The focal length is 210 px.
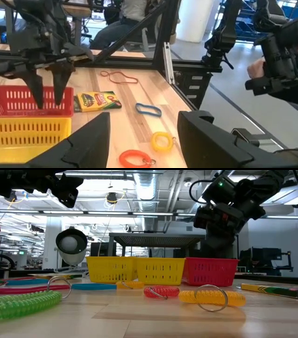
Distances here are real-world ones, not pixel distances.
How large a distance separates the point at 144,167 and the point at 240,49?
5148mm

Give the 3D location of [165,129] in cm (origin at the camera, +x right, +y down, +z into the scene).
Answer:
(3.4, 10.2, 47.5)

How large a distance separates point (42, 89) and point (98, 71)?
30.3cm

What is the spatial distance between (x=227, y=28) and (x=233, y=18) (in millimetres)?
38

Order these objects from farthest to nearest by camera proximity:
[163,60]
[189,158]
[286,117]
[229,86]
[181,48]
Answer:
1. [181,48]
2. [229,86]
3. [286,117]
4. [163,60]
5. [189,158]

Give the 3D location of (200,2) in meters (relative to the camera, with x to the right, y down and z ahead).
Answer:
(0.904, -1.443, 3.818)

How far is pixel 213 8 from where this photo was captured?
4179 mm

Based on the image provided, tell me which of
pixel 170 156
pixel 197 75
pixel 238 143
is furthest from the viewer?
pixel 197 75

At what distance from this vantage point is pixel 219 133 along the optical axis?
0.265ft

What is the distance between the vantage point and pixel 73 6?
5.970 ft

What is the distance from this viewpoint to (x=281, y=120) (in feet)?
7.881

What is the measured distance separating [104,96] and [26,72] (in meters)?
0.209

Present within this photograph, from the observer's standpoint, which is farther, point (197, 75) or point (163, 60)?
point (197, 75)

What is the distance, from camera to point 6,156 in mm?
318

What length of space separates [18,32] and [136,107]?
31.1 cm

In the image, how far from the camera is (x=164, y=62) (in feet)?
2.434

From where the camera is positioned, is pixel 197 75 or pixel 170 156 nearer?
pixel 170 156

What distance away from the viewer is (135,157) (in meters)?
0.380

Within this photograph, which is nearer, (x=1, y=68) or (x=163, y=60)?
(x=1, y=68)

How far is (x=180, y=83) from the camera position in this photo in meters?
0.840

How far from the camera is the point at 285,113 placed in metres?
2.581

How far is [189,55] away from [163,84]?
299.7cm

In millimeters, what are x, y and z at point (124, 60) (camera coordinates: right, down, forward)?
(-91, -85, 769)
